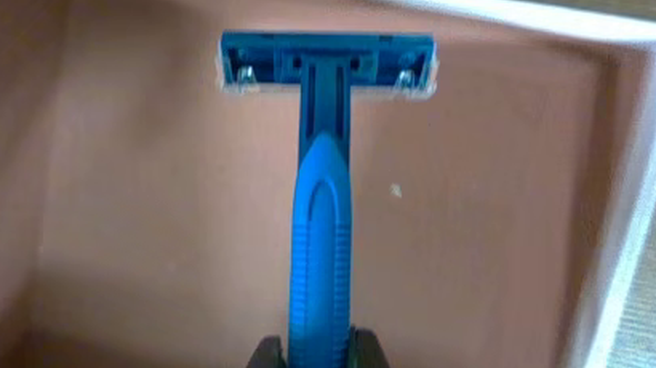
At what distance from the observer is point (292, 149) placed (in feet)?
0.655

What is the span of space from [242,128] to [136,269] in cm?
7.6

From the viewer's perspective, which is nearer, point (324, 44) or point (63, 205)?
point (324, 44)

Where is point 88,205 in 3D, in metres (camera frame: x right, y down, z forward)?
(-0.102, 0.009, 0.215)

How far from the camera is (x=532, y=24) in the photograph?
0.341 feet

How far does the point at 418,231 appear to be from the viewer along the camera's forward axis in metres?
0.196

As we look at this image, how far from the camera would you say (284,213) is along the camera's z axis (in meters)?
0.203

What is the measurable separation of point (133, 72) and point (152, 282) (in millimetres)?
87

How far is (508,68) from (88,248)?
0.598 ft

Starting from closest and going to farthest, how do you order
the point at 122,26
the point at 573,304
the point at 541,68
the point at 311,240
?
1. the point at 311,240
2. the point at 573,304
3. the point at 541,68
4. the point at 122,26

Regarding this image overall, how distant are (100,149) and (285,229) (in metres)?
0.085

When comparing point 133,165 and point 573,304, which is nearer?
point 573,304

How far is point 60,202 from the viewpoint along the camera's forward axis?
0.217 m

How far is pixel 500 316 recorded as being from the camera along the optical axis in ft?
0.644

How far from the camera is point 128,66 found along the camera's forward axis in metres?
0.205

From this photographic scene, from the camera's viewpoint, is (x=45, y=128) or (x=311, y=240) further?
(x=45, y=128)

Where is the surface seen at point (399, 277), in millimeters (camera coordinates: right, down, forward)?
(27, 35, 200)

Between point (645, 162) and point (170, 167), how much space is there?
0.536ft

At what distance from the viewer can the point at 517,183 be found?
0.619ft

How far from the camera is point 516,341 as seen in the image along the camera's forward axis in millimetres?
197

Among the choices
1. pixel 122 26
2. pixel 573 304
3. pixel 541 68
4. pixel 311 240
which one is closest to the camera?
pixel 311 240

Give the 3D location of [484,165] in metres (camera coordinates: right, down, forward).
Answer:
(0.055, -0.007, 0.190)

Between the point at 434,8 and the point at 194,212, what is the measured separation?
0.447 ft
